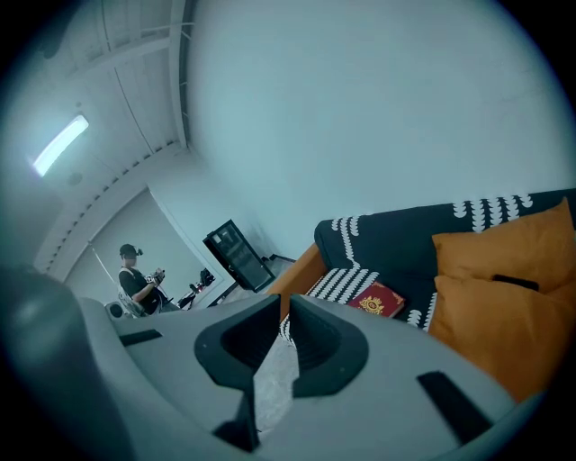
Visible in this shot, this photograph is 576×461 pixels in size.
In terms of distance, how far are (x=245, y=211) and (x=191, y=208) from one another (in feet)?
3.45

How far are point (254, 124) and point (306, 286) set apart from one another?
1.14m

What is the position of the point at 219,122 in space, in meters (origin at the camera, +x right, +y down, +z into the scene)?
(-0.671, -1.034, 1.036)

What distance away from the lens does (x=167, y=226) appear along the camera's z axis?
6.557 feet

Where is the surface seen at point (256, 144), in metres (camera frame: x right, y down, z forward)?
(-0.241, -0.633, 0.902)

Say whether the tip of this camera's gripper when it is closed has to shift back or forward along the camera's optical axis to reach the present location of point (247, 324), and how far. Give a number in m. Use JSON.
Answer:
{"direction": "back", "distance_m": 0.041}

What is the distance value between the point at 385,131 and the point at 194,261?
2.97 m

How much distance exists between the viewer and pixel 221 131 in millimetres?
1100

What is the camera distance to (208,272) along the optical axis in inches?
89.85

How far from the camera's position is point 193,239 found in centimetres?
212.0

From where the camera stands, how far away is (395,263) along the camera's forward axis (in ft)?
1.73

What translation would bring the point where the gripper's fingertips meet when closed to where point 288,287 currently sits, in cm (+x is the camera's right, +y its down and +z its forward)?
(0.6, 29.8, 68.1)

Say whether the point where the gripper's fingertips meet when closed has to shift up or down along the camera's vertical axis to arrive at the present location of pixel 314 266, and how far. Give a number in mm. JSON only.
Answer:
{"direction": "down", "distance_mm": 189}

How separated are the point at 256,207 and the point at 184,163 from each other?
1885 mm

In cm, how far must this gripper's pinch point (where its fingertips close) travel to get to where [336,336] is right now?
5.9

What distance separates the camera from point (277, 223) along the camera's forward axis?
1451 mm

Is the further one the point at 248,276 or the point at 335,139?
the point at 248,276

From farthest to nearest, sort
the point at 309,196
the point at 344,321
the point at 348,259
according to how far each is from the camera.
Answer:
the point at 309,196
the point at 348,259
the point at 344,321

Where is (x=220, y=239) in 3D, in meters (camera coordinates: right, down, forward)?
(-0.886, 0.134, 1.677)

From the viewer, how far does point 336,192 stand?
68.8 cm

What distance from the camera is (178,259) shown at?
6.840ft

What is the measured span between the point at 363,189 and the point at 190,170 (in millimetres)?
2767

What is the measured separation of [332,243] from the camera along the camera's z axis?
82.4 cm

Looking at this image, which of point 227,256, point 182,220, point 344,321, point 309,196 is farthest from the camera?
point 182,220

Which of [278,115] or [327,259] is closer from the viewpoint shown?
[278,115]

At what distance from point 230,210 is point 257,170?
59.26 inches

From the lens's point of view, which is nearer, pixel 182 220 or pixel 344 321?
pixel 344 321
